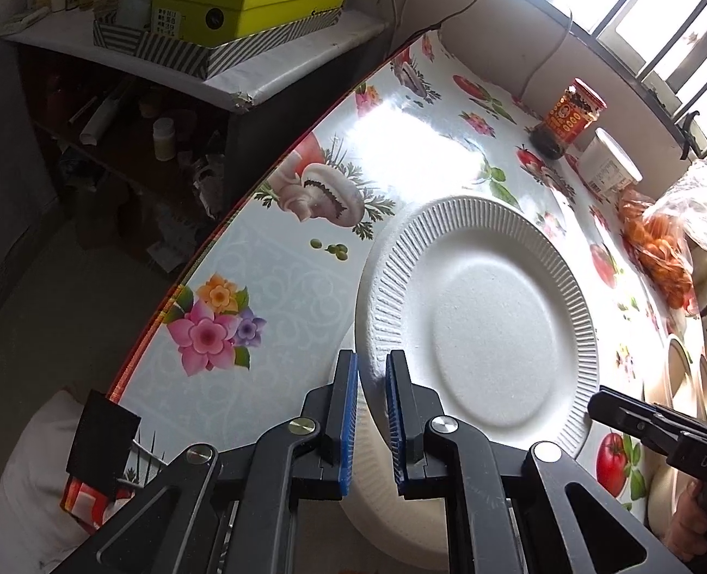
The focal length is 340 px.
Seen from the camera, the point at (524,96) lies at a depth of 553 millimetres.
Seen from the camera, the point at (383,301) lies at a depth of 140 millimetres.
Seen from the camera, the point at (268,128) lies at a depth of 393 millimetres.
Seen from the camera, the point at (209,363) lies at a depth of 160 millimetres.
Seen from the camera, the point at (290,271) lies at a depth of 199 millimetres.
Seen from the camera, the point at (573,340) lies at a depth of 182 millimetres.
